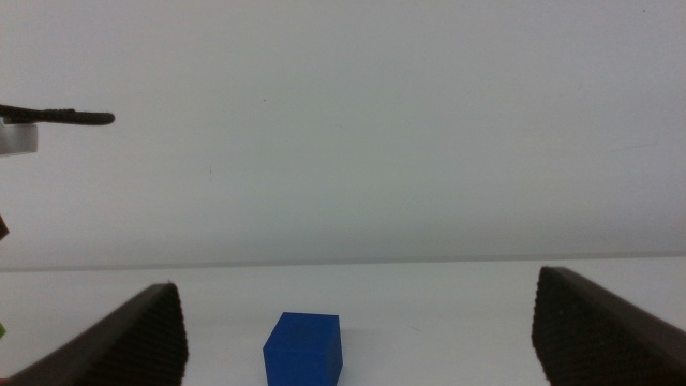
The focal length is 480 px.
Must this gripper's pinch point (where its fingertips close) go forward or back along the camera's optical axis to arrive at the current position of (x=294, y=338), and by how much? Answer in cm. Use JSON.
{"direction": "forward", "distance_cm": 27.1}

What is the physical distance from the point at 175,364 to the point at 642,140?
64.3cm

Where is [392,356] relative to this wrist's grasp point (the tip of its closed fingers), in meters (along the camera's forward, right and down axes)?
(0.316, 0.044, 0.112)

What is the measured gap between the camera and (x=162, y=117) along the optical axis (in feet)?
2.04

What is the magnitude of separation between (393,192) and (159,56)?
0.34 meters

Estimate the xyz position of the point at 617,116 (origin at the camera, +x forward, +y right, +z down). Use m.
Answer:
(0.585, 0.339, -0.095)

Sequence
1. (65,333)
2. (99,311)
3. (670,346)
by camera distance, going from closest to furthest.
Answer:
(670,346) → (65,333) → (99,311)

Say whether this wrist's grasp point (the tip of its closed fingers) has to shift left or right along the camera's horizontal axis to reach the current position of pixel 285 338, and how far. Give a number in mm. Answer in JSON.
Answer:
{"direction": "left", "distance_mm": 48}

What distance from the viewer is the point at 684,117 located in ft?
1.91

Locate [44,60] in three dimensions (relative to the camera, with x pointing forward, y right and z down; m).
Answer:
(0.605, -0.362, -0.168)

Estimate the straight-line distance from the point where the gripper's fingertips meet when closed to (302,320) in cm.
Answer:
30.8

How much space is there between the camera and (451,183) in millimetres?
626

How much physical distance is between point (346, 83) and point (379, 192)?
148 millimetres

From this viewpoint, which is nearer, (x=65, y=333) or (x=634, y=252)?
(x=65, y=333)

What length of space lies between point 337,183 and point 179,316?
52.6cm

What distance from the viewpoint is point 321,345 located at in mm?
378

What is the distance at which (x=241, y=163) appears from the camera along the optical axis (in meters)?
0.64

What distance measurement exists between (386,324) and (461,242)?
8.57 inches

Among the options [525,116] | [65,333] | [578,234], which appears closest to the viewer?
[65,333]

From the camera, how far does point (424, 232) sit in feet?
2.13

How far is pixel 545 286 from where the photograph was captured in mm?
121

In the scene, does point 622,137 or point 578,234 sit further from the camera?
point 578,234

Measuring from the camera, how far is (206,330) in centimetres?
48.9

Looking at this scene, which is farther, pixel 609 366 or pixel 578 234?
pixel 578 234

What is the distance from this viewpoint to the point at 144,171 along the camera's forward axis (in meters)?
0.65

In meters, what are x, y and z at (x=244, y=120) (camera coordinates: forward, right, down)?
(0.615, -0.115, -0.095)

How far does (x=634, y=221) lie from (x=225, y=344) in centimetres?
52.9
